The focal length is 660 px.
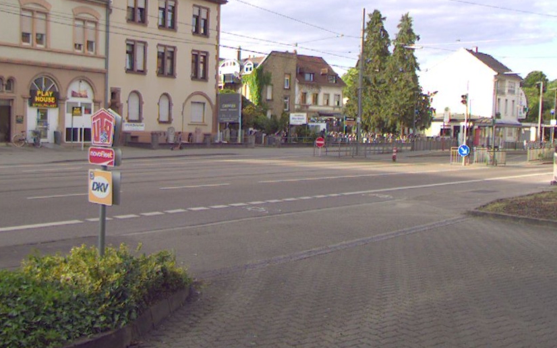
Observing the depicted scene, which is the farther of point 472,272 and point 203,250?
point 203,250

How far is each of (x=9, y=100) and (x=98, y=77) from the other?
23.3 feet

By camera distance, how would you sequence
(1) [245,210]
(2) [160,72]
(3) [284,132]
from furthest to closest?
(3) [284,132] → (2) [160,72] → (1) [245,210]

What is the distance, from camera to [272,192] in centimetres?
1769

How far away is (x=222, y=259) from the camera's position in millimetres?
8775

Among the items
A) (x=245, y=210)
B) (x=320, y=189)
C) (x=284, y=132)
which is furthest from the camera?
(x=284, y=132)

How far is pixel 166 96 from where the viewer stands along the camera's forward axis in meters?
48.9

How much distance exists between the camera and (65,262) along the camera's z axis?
5886 millimetres

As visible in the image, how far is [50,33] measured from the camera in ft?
129

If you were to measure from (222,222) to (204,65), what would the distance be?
135 ft

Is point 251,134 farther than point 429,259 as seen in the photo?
Yes

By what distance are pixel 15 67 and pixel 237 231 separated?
3088 cm

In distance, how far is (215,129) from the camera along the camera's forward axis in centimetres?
5321

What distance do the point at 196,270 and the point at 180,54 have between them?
142ft

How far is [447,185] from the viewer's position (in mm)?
21690

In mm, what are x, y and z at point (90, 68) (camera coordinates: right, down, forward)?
(-12397, -6679, 42365)

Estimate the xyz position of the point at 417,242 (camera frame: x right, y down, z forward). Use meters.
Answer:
(2.06, 1.00, 10.51)

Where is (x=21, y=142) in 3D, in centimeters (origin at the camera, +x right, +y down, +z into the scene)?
(-1498, -176, 3699)

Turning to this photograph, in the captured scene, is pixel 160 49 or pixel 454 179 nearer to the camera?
pixel 454 179

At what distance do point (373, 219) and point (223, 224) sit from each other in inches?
118

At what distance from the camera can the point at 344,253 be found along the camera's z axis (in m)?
9.50

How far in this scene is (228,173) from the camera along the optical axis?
22369 mm

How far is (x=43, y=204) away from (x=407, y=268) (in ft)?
27.0
